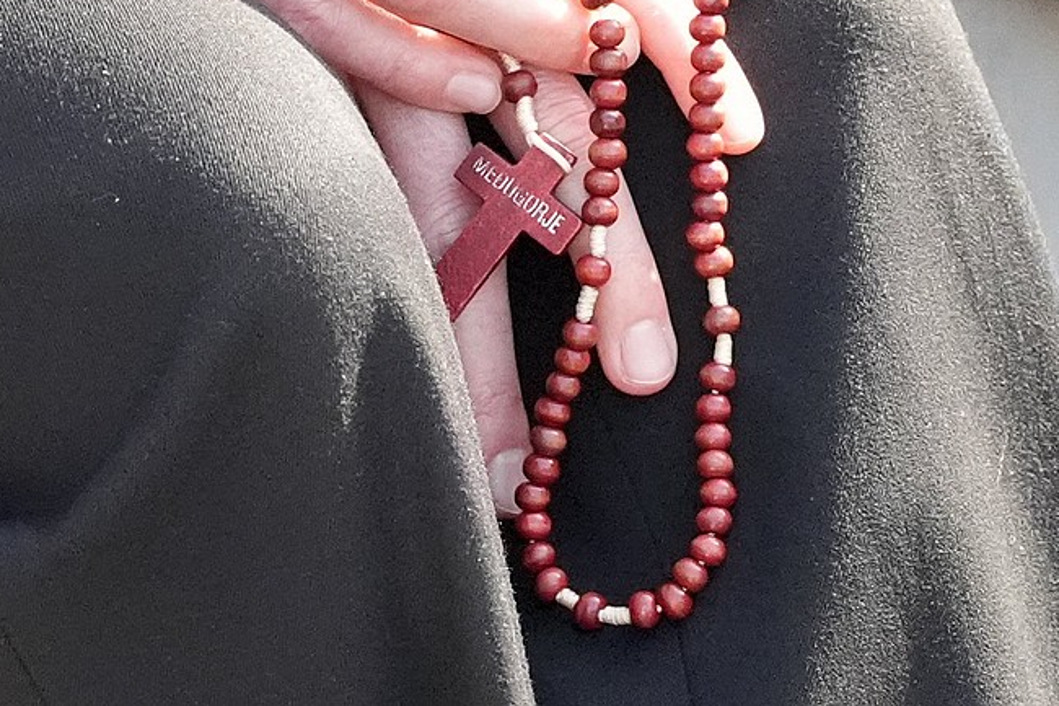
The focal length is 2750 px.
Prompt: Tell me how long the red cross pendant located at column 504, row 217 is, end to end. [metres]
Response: That's around 0.040 metres.

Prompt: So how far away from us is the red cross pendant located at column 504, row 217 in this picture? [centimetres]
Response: 56.6 centimetres from the camera.

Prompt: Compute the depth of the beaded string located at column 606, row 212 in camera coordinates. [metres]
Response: I'd estimate 0.567 metres.

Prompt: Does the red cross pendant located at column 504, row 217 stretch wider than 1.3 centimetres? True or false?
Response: true

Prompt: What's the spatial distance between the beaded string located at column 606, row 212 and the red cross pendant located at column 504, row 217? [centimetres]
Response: Around 2.1 centimetres.

